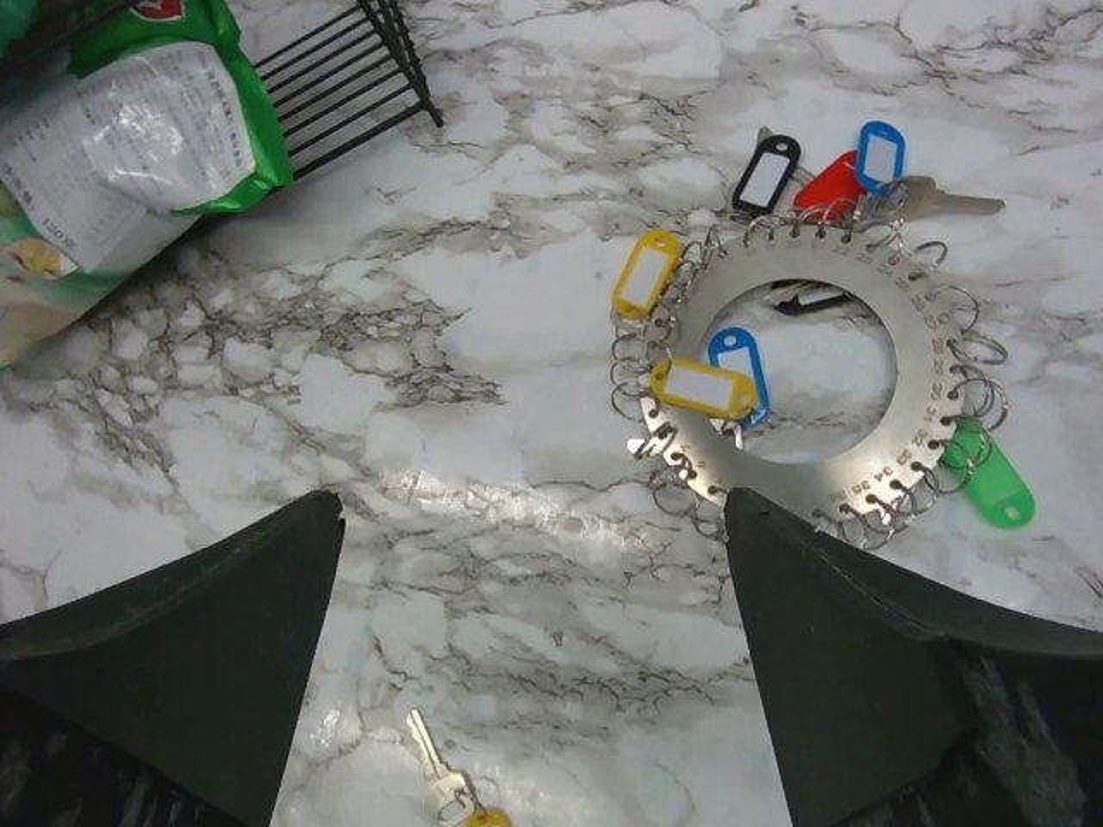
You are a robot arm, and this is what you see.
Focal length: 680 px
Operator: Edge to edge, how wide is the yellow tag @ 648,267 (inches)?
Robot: Roughly 0.9 in.
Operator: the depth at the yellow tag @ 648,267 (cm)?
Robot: Its depth is about 34.0 cm.
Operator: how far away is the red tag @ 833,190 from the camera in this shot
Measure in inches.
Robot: 12.7 in.
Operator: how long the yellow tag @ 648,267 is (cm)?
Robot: Maybe 4.9 cm.
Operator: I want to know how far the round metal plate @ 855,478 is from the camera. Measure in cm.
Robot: It's roughly 29.2 cm from the lens.
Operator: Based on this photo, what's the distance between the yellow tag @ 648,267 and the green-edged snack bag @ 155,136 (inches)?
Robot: It comes to 10.1 in.
